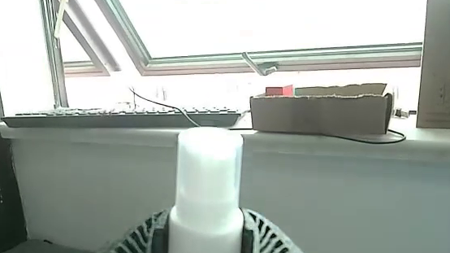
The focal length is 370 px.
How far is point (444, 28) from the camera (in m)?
0.445
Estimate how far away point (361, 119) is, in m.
0.444
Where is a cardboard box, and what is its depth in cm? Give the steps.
Position in the image: (352, 110)
Endpoints: (251, 112), (392, 108)
Size in the image = √((392 - 251)² + (112 - 108)²) = 141 px
Real size ≈ 17.7 cm
Depth = focal length × real size / size in the image = 370 × 17.7 / 141 = 46.4 cm
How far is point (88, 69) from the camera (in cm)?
116.3
